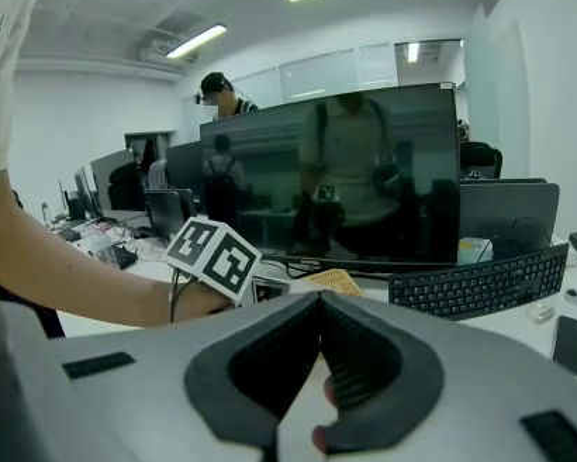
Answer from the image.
How far is the spot at pixel (403, 296) from me, looking through this camera?
around 36 centimetres

Estimate how far from the lens the spot at pixel (245, 30) is.
around 242 centimetres

Given the spot at pixel (175, 41) and the spot at pixel (234, 172), return the one closer to the camera.
the spot at pixel (234, 172)

What distance separates the spot at pixel (210, 9) from the camera?
around 219 centimetres

